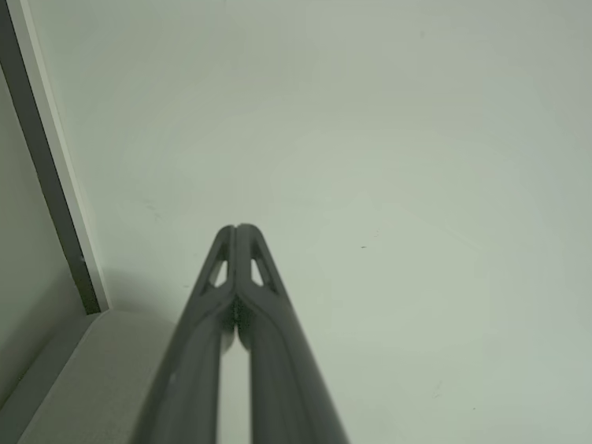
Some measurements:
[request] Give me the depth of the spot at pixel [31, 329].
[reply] About 0.648 m.
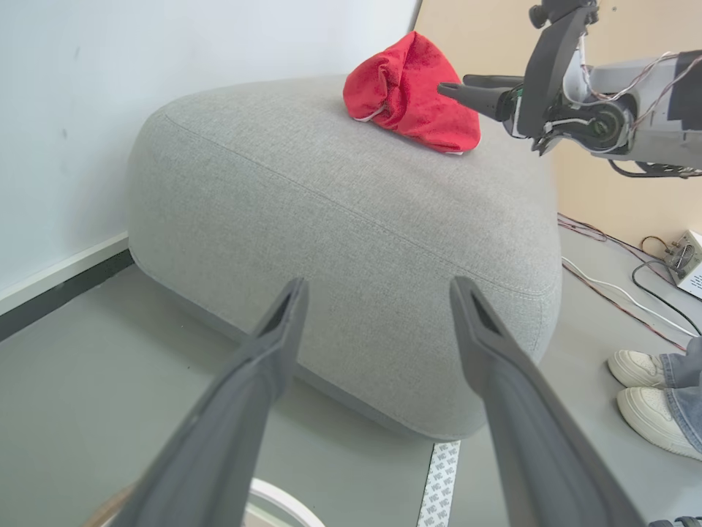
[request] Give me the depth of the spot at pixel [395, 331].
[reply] About 0.375 m.
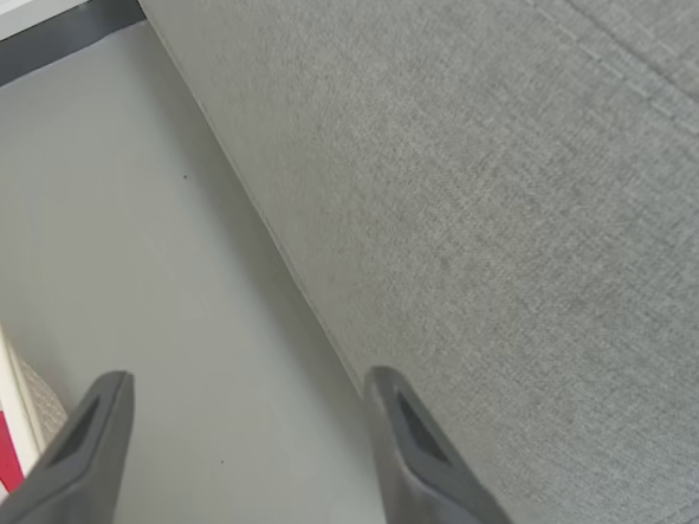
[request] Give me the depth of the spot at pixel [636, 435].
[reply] About 0.152 m.
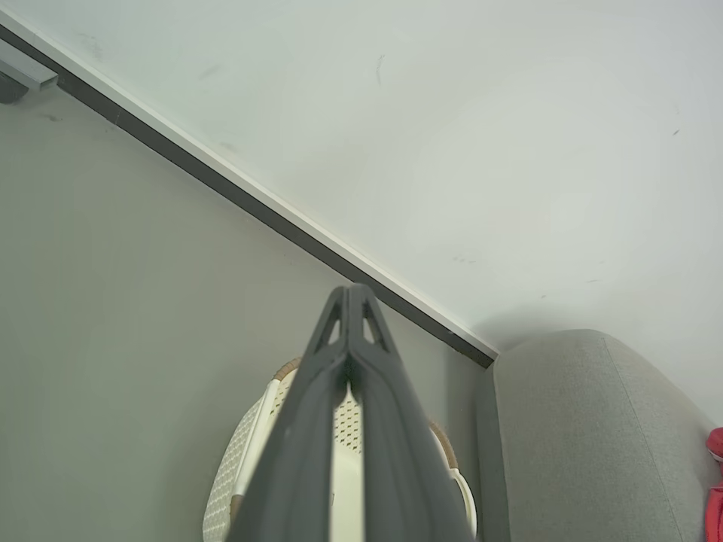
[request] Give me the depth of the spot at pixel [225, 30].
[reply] About 0.518 m.
